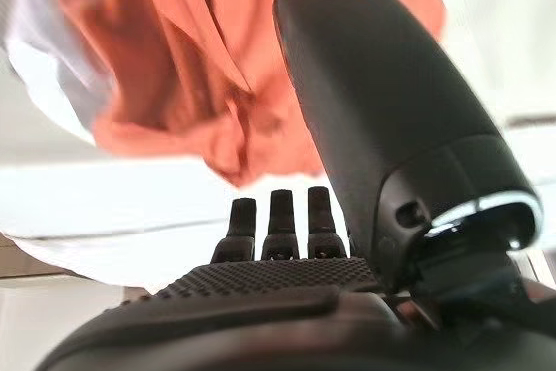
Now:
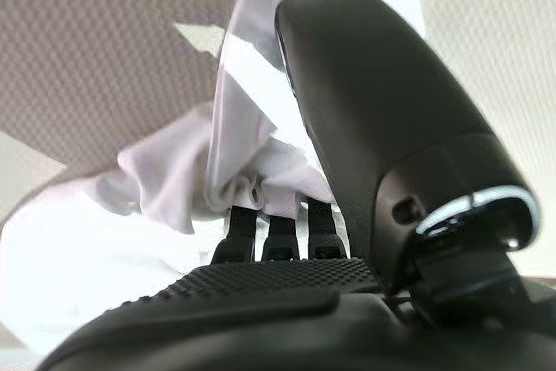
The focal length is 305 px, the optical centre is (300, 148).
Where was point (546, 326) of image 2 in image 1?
on the gripper
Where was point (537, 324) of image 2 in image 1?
on the gripper
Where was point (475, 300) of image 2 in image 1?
on the gripper
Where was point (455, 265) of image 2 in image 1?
on the gripper
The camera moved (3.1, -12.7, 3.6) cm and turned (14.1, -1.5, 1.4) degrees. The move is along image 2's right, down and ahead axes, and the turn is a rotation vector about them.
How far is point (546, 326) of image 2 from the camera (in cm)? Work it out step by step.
Match in image 1: it moves with the camera, so can't triangulate
Depth by eye ≈ 4.7 cm
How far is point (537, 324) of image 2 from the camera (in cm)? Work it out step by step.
Match in image 1: it moves with the camera, so can't triangulate
Depth by eye ≈ 4.7 cm
